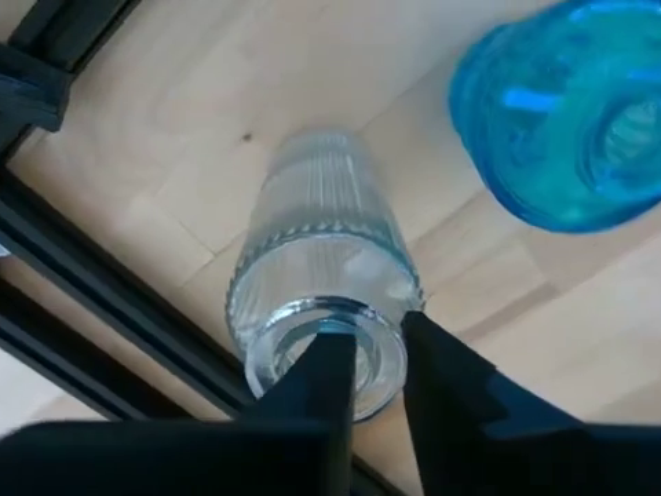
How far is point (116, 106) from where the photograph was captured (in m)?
0.196

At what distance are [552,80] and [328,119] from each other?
0.351 ft

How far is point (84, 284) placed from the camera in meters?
0.216

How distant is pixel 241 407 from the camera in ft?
0.823

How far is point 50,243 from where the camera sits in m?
0.206

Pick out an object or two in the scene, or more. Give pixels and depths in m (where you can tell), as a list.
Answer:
- clear ribbed vase (318,248)
- black frame rail (95,298): 0.218 m

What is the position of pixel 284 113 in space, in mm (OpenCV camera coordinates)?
(-20, -59, 197)

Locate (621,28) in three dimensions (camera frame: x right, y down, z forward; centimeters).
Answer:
(6.9, -5.2, 10.5)

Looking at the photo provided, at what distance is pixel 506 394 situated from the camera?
0.214ft

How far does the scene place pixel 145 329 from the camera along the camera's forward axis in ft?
0.748

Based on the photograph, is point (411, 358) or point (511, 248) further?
point (511, 248)

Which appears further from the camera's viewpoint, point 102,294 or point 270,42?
point 102,294

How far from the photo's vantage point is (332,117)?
19.8 centimetres

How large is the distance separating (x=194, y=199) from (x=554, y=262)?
18.6 centimetres

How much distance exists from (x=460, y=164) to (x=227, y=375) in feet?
0.538

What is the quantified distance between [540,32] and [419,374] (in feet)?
0.292

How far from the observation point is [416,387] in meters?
0.086

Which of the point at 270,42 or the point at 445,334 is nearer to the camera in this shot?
the point at 445,334
